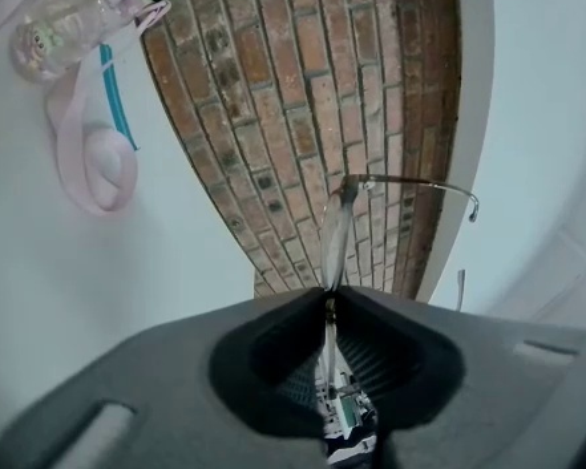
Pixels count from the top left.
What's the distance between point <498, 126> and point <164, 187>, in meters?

about 0.734 meters

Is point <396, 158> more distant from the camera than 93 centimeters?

no

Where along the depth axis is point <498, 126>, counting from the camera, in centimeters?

about 26.4 centimeters

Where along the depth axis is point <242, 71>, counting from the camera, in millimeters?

about 313 millimeters

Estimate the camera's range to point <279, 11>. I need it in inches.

about 9.3 inches

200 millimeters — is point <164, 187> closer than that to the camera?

no

